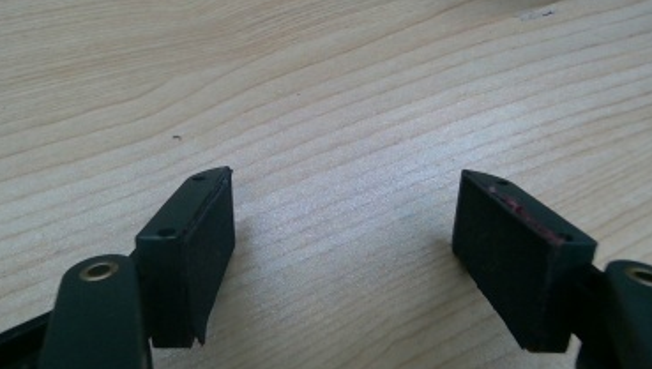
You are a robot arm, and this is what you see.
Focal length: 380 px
(1) How do the spot at pixel (507, 32) and the spot at pixel (599, 170) compare, which is closer to the camera?
Solution: spot at pixel (599, 170)
(2) How far would I have to move to get from the spot at pixel (599, 170) to the spot at pixel (205, 66) in a straight line (inches)? Round it. Number only.
Solution: 6
(3) please estimate depth for the spot at pixel (205, 66)
Measure in inches. Round it. Number only.
Solution: 6
(4) How far away does the spot at pixel (370, 150) sit from the point where this was shot (inches)? Round it. Number only.
Solution: 5
(5) What's the camera depth reading for the spot at pixel (166, 83) (inches)? Round it. Number only.
Solution: 5
(6) depth check: the spot at pixel (119, 85) vs the spot at pixel (2, 265), which is farther
Solution: spot at pixel (119, 85)
